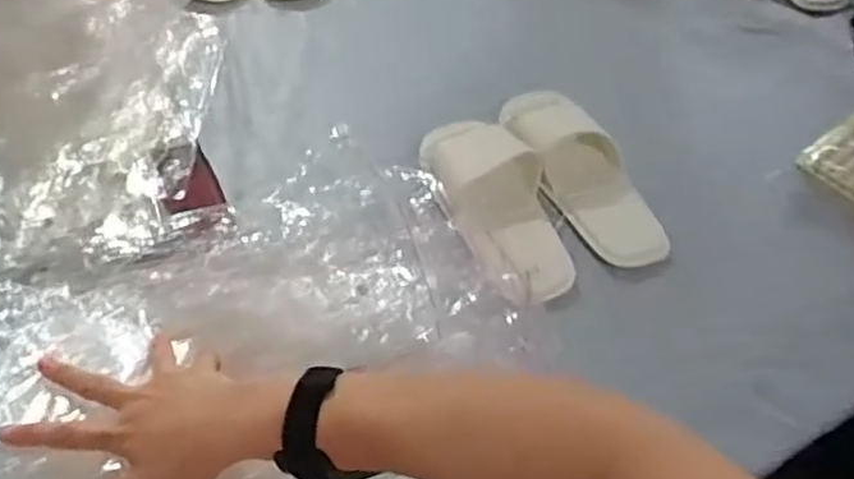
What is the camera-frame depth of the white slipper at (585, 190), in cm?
79.0
